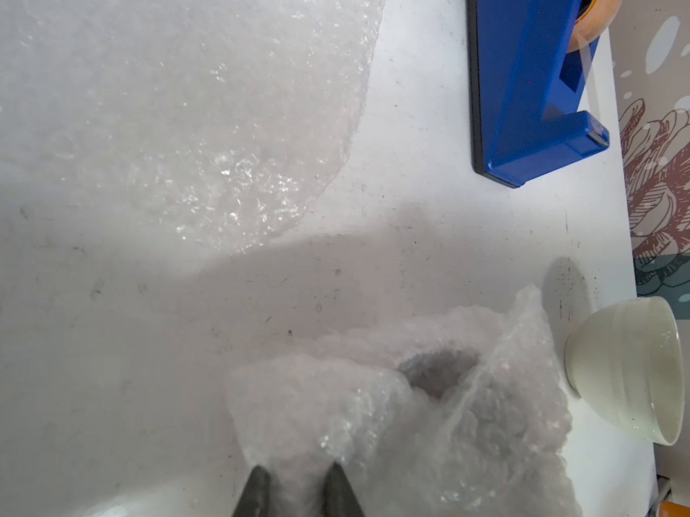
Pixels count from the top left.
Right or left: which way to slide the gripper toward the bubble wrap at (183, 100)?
left

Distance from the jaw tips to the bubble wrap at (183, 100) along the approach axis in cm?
9.0

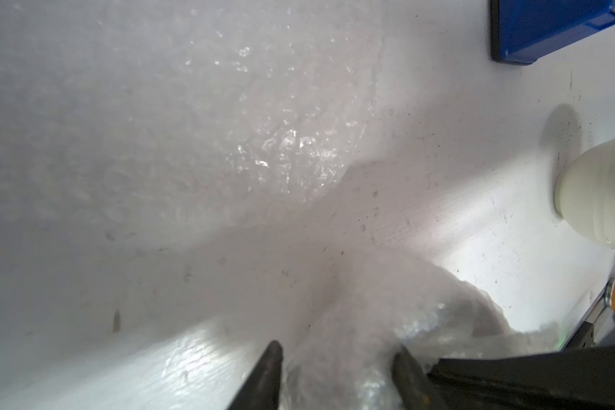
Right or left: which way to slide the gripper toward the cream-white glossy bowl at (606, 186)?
right

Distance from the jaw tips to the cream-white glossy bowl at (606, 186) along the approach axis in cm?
15.8

